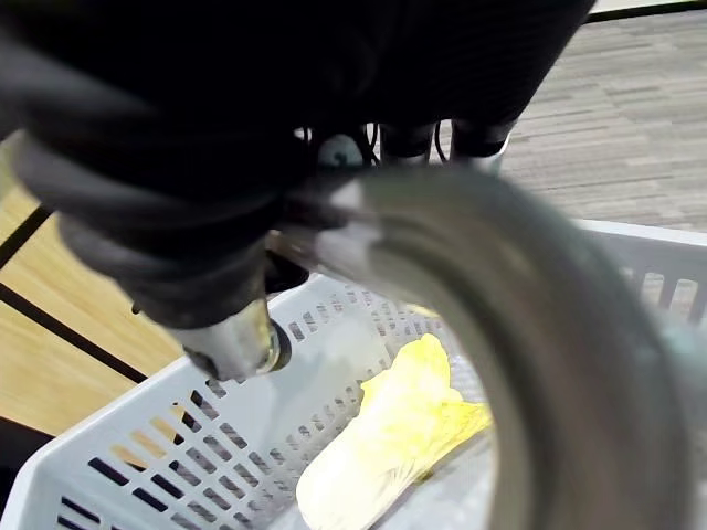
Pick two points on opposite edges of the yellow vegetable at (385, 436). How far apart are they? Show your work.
Actual size ≈ 14.5 cm
Opposite edges: (300, 509), (449, 383)
Size in pixels = sqrt((449 - 300)^2 + (509 - 383)^2) = 195 px
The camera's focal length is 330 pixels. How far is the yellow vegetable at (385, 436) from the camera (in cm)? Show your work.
Distance from the camera = focal length * actual size / size in pixels = 330 * 14.5 / 195 = 24.5 cm
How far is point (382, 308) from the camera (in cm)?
26.5
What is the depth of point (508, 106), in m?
0.076
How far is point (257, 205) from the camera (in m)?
0.061
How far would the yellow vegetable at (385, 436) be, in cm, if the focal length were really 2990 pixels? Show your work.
Distance from the camera = focal length * actual size / size in pixels = 2990 * 14.5 / 195 = 222.3 cm
